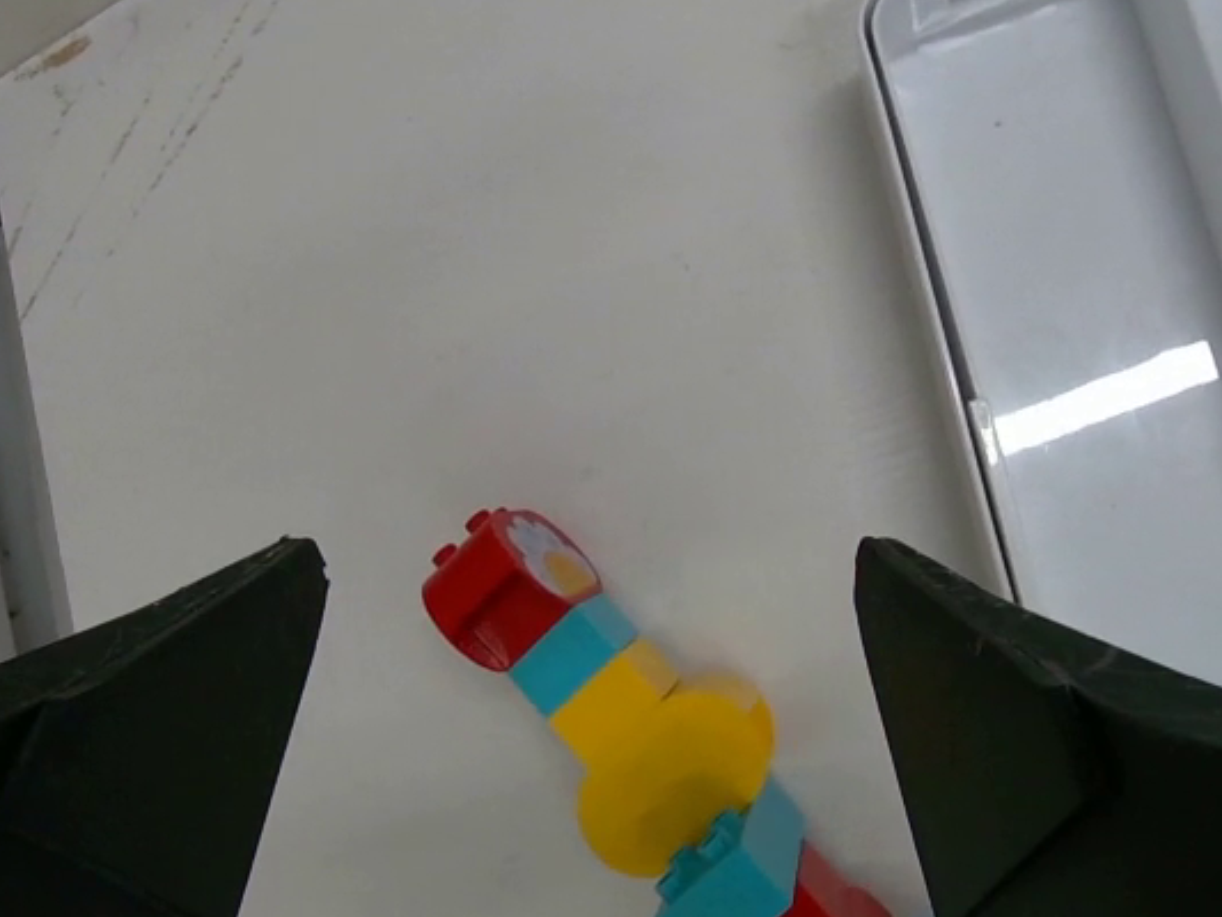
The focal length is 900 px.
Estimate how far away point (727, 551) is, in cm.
30.1
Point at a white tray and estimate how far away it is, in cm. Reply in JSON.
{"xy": [1110, 79], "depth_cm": 27.4}
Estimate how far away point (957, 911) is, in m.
0.107
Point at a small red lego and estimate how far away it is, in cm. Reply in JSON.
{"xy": [496, 594], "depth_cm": 26.4}
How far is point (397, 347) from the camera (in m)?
0.349
